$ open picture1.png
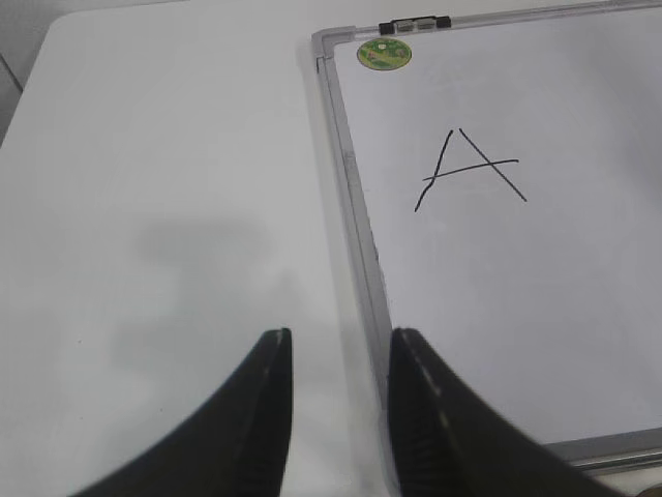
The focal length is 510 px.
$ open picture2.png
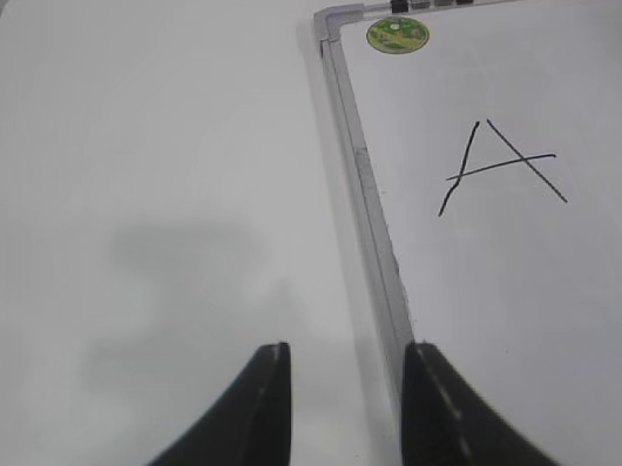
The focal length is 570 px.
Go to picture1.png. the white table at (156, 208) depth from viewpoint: 33.5 cm
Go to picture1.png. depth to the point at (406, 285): 29.1 cm
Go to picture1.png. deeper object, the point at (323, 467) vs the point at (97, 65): The point at (97, 65)
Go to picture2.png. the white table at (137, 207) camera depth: 34.2 cm
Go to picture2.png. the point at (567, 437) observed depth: 24.3 cm
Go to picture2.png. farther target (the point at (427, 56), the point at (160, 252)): The point at (427, 56)
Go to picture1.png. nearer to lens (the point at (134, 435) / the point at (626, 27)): The point at (134, 435)
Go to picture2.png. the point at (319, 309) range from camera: 29.7 cm
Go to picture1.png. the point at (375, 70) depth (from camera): 39.8 cm
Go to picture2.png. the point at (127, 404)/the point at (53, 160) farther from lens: The point at (53, 160)
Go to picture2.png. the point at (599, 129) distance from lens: 34.2 cm
